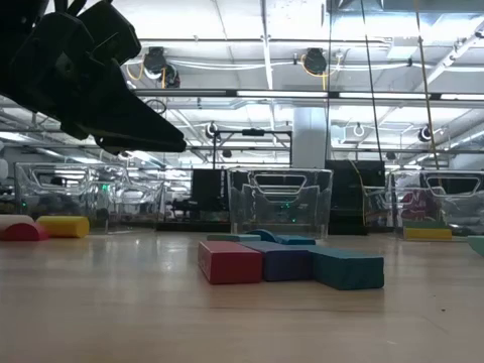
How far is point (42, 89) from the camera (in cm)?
20.3
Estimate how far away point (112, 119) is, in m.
0.261
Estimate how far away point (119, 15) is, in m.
0.285
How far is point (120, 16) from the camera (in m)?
0.285
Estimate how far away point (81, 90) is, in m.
0.246
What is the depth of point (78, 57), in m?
0.267
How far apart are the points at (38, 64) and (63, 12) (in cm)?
3.7
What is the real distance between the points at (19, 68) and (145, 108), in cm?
8.8
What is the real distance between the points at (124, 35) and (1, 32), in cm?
9.1
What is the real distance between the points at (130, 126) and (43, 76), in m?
0.074
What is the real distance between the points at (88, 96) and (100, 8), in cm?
9.3
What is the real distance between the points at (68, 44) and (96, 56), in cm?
9.1
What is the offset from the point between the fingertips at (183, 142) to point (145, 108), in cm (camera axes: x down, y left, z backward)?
-2.5, 2.3, 2.9
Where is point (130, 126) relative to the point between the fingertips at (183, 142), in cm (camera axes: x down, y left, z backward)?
-0.9, 3.3, 3.4
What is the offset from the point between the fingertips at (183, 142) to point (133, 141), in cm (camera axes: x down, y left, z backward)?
-0.2, 5.0, -1.0
